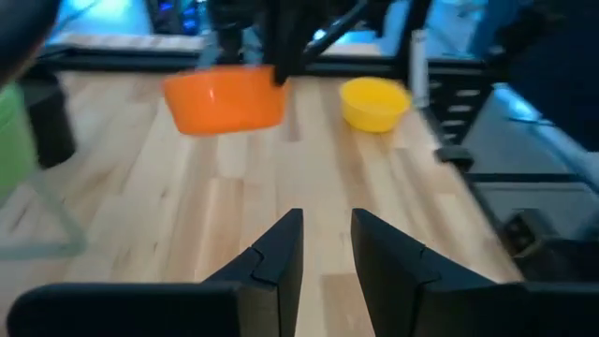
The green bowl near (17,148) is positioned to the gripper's left.
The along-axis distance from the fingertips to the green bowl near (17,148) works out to 101 mm.
